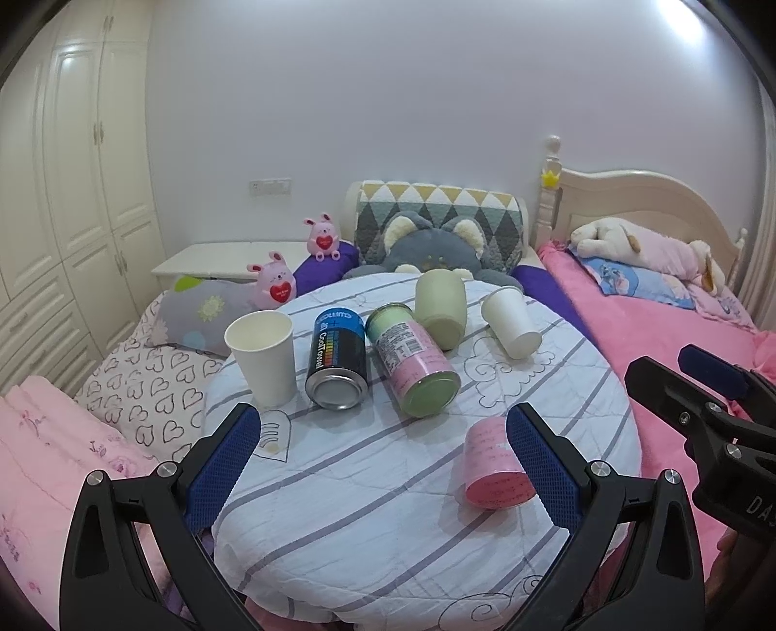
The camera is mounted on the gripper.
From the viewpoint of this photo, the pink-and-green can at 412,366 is 28.8 centimeters away.
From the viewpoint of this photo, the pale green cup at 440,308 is 38.1 centimeters away.
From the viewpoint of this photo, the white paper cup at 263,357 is 26.5 centimeters away.
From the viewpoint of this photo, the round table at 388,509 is 21.7 centimeters away.
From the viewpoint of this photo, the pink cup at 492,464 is 19.8 centimeters away.
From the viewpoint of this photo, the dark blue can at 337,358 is 29.3 centimeters away.
